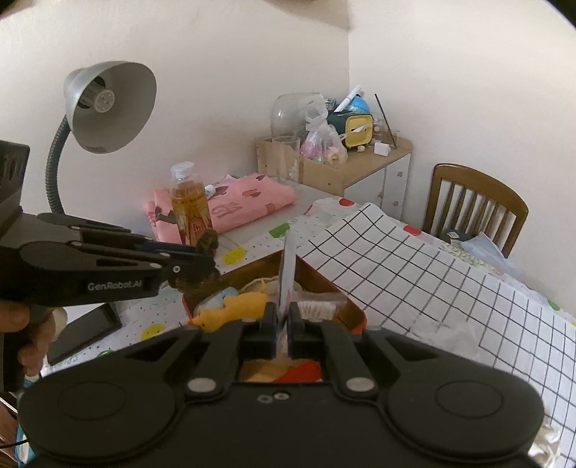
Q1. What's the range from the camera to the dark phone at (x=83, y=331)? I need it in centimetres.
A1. 34.5 centimetres

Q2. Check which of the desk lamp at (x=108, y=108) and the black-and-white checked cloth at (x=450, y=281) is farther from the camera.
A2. the black-and-white checked cloth

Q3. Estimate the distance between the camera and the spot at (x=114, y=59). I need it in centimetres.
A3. 43.2 centimetres

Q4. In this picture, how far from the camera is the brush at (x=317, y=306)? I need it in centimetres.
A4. 32.3 centimetres

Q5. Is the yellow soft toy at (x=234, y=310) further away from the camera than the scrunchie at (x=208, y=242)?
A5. yep

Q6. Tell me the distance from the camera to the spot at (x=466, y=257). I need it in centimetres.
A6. 46.8 centimetres

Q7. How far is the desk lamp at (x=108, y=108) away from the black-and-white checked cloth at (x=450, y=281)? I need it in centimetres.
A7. 62.8 centimetres

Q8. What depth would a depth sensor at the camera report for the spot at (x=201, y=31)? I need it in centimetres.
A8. 54.7 centimetres

